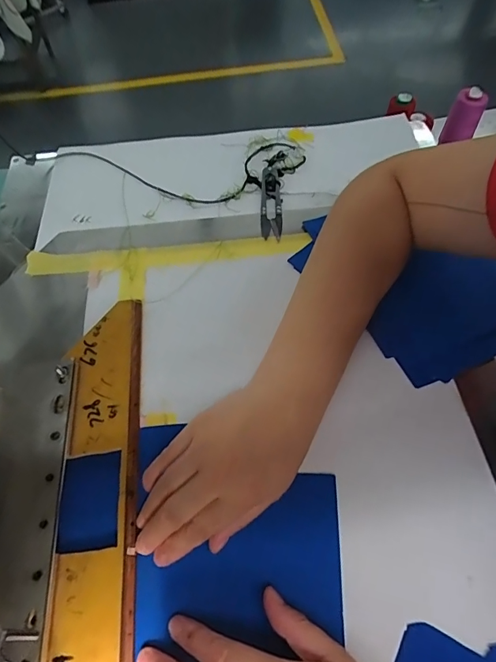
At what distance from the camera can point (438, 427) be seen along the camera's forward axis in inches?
13.06

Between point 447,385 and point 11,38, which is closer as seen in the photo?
point 447,385

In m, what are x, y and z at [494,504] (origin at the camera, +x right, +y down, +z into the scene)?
(0.174, 0.122, 0.298)

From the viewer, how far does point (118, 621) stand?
0.859ft

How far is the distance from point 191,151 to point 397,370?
1.114 feet

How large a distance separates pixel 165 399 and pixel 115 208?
23.5 cm

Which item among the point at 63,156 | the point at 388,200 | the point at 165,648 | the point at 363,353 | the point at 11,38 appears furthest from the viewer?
the point at 11,38

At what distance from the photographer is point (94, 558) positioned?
281 millimetres

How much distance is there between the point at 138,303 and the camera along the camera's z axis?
387 mm

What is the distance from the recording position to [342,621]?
0.263 meters

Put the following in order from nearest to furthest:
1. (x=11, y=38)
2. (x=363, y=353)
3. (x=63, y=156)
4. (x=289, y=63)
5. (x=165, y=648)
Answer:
1. (x=165, y=648)
2. (x=363, y=353)
3. (x=63, y=156)
4. (x=11, y=38)
5. (x=289, y=63)

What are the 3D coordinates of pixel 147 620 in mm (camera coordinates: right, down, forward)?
(-64, 182, 266)

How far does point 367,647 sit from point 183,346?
24.5cm

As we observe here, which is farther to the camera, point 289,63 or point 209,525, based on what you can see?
point 289,63

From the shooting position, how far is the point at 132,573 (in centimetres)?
27.8

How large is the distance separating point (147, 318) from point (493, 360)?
0.297 m

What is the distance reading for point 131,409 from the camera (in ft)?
1.101

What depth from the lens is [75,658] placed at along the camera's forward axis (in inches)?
9.93

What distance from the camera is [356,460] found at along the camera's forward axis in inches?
12.95

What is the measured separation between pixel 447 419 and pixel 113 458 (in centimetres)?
26.1

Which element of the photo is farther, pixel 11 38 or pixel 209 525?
pixel 11 38

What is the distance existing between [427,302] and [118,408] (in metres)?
0.275

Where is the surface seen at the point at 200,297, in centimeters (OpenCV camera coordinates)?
(-4.3, -3.0, 38.3)
